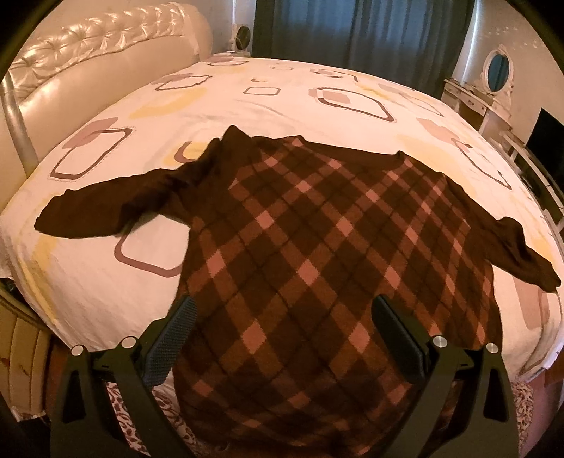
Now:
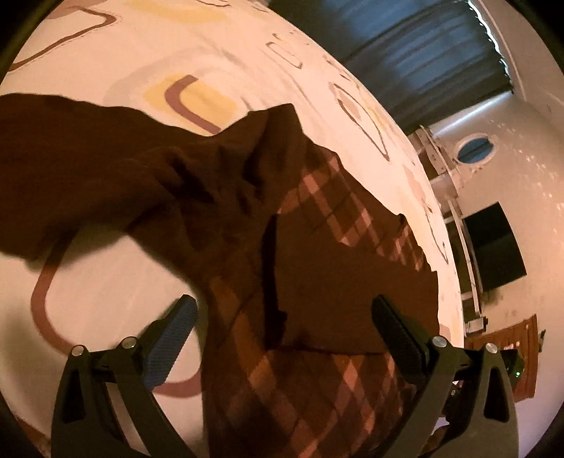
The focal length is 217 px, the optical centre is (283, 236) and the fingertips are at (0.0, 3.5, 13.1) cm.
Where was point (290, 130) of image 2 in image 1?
[234, 138]
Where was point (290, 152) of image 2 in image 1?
[236, 148]
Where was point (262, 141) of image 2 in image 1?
[216, 150]
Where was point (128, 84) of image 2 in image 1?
[153, 161]
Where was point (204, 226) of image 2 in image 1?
[188, 198]
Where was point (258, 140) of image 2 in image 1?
[212, 151]
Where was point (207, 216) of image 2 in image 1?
[188, 193]
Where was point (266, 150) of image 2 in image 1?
[221, 155]
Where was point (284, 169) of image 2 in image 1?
[232, 158]
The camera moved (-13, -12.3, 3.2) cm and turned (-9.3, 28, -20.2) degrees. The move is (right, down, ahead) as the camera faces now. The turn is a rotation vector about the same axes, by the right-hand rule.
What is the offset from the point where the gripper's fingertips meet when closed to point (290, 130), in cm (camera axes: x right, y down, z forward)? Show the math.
Match in image 1: (234, 138)
Lens distortion: small
Without the rotation = (234, 138) rotated by (9.3, -28, 20.2) degrees = (150, 22)
Parallax in x = 150 - 290 = -140 px
Pixels from centre = 150 - 283 = -133 px
Depth = (focal length · move right - pixels from centre · move ahead) / parallax = (217 · (-13) - (-133) · 3.2) / (-140) = (-2821 - (-425.6)) / (-140) = -2395.4 / (-140) = 17.1 cm
Right of the camera ≈ 0.5 cm
Down from the camera ≈ -9.2 cm
From the fingertips = (right, down, depth) - fingertips = (0.5, -9.2, 17.1) - (0.0, 3.5, 13.1) = (0.5, -12.7, 4.0) cm
If I closed now, would that point be between the fingertips? no
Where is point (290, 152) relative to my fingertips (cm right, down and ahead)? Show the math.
Match in image 1: (236, 148)
Lens distortion: small
Without the rotation = (236, 148) rotated by (9.3, -28, 20.2) degrees = (148, 38)
Parallax in x = 148 - 290 = -142 px
Pixels from centre = 148 - 283 = -135 px
Depth = (focal length · move right - pixels from centre · move ahead) / parallax = (217 · (-13) - (-135) · 3.2) / (-142) = (-2821 - (-432)) / (-142) = -2389 / (-142) = 16.8 cm
Right of the camera ≈ 0.5 cm
Down from the camera ≈ -7.0 cm
From the fingertips = (right, down, depth) - fingertips = (0.5, -7.0, 16.8) - (0.0, 3.5, 13.1) = (0.5, -10.5, 3.7) cm
If I closed now, would that point be between the fingertips? no
